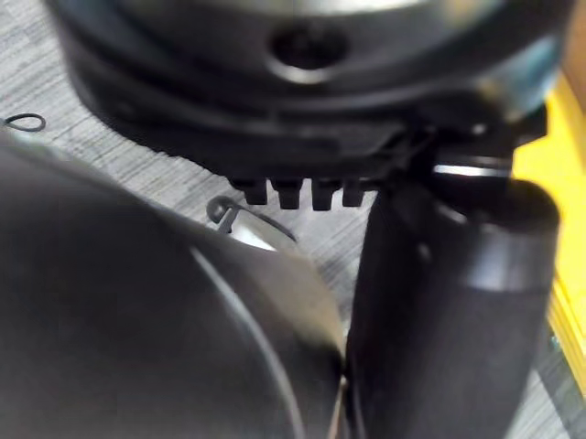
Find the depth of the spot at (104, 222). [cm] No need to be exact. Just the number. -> 7
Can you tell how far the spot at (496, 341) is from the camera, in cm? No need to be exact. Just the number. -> 4
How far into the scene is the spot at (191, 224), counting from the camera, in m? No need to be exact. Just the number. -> 0.10
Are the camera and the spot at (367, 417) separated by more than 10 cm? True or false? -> false
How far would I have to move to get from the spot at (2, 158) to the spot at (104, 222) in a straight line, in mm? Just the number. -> 25
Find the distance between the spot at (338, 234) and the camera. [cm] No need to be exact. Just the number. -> 63
